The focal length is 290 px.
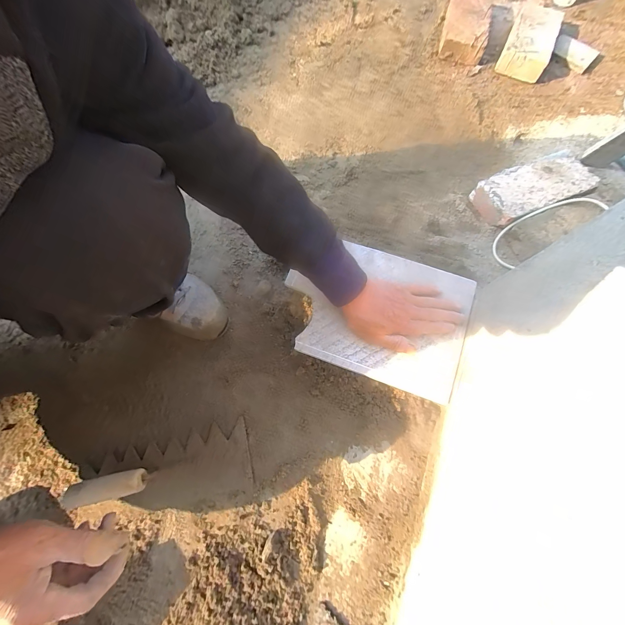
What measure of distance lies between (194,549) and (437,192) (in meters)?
0.834

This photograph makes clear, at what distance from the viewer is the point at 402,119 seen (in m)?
0.774

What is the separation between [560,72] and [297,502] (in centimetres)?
123.1

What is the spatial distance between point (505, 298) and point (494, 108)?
69.1 cm

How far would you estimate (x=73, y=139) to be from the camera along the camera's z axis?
170mm

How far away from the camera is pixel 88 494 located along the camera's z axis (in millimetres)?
409

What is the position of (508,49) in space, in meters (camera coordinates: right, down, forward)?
(0.517, -0.694, 0.777)

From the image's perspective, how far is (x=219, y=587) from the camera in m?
0.420

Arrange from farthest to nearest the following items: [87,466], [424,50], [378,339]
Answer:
[424,50] > [87,466] > [378,339]

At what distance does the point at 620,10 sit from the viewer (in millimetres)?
895

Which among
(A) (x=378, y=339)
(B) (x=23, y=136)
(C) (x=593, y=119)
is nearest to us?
(B) (x=23, y=136)

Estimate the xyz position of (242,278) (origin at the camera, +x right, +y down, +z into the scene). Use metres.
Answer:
(-0.138, -0.067, 0.584)

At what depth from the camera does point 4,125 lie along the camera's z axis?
111 mm

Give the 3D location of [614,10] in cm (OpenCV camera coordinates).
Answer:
(91.4, -91.2, 88.9)

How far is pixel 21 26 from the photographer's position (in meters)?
0.101

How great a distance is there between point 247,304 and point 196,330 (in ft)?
0.340

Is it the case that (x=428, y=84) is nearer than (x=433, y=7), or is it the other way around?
(x=428, y=84)

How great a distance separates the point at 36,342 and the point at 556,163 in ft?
3.747

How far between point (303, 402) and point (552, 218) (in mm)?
611

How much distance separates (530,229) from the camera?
0.584 meters

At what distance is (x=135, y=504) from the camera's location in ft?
1.518

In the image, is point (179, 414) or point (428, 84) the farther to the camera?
point (428, 84)

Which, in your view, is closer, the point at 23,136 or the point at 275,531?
the point at 23,136
